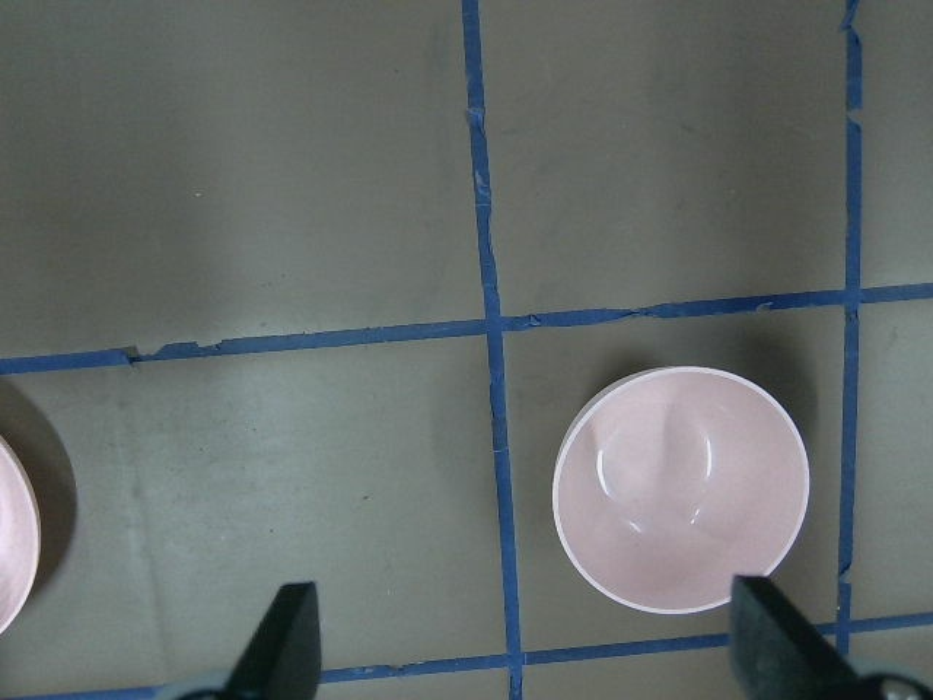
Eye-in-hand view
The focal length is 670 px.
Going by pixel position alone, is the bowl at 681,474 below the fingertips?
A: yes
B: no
B
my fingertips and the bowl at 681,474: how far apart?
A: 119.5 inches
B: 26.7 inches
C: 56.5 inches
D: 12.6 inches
D
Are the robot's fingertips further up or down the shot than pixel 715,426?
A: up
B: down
B
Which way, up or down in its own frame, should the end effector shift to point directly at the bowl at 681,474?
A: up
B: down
B
